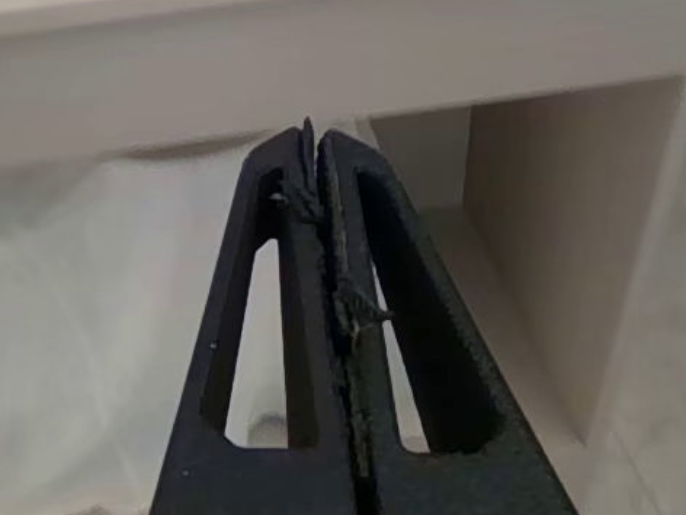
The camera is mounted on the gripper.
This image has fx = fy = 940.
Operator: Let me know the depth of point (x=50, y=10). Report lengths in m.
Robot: Roughly 0.464 m from the viewpoint.
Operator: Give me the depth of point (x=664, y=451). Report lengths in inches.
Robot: 52.0 in.
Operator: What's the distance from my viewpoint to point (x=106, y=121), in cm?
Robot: 52.4 cm or so.
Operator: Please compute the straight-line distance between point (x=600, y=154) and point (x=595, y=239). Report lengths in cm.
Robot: Roughly 7.1 cm.
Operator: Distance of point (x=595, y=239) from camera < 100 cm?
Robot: Yes.
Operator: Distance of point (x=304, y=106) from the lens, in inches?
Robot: It's roughly 21.6 in from the lens.
